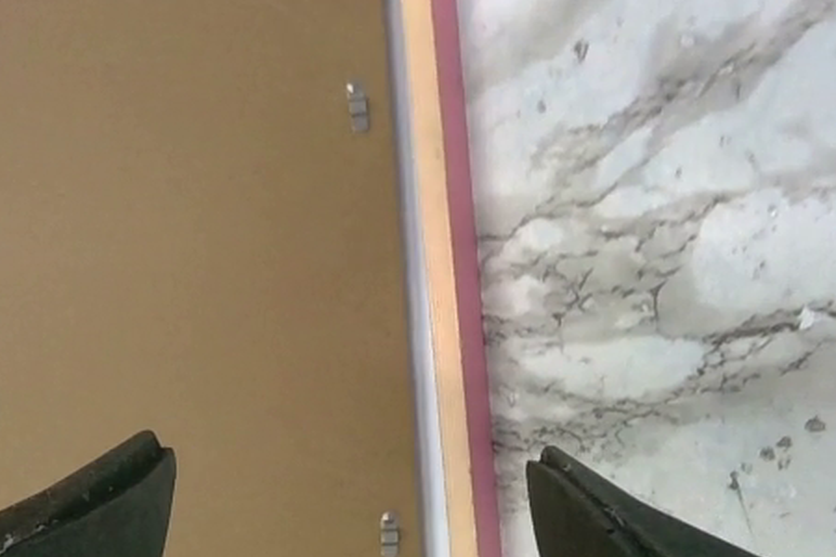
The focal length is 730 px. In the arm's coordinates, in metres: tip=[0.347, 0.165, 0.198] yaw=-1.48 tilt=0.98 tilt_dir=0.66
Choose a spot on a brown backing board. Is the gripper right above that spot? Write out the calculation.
Brown backing board: at (86, 210)
Where the gripper would land: (652, 377)
Gap right in the image ≈ -0.210 m
Gap up in the image ≈ 0.073 m
Image right, in the arm's axes = (cos(yaw), sin(yaw)) = (cos(-1.48), sin(-1.48)) = (0.091, -0.996)
Image up, in the arm's axes = (-sin(yaw), cos(yaw)) = (0.996, 0.091)
Move = gap right × image right + gap up × image up = -0.210 × (0.091, -0.996) + 0.073 × (0.996, 0.091) = (0.054, 0.216) m
Goal = tip + move = (0.347, 0.165) + (0.054, 0.216) = (0.401, 0.381) m
Distance to move = √(0.054² + 0.216²) = 0.223 m
Lined up (within 0.02 m)? 0.223 ≥ 0.02, so no
